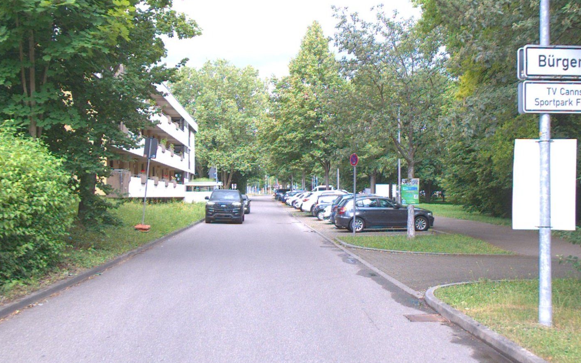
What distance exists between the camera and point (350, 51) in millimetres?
20187

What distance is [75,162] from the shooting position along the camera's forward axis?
13.9m

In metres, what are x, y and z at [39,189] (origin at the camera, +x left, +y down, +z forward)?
(3.94, 0.13, 10.52)

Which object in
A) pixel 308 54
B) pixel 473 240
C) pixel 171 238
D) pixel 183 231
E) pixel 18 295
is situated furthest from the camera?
pixel 308 54

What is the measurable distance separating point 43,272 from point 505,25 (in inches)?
320

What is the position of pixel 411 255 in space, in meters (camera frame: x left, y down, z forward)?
(-3.27, 1.90, 17.97)

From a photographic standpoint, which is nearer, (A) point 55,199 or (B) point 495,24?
(B) point 495,24

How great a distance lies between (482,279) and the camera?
12021 millimetres

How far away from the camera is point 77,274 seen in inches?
473

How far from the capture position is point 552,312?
8.14 meters

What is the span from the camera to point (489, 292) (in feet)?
32.8

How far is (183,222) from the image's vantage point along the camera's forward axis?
28.5 metres

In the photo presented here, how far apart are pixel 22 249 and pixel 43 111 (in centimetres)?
492

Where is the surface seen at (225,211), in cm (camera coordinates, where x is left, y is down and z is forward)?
(340, 150, 3485)

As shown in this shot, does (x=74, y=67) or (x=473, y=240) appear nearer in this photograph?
(x=74, y=67)

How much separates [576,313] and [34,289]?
24.7 feet

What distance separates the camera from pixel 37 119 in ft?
45.4

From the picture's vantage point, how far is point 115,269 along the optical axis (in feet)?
45.5

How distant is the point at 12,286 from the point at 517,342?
21.8 feet

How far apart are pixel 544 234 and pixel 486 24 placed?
16.5 meters

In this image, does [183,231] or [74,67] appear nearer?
[74,67]

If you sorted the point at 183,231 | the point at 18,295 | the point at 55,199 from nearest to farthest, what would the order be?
1. the point at 18,295
2. the point at 55,199
3. the point at 183,231

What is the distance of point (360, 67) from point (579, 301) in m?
12.4
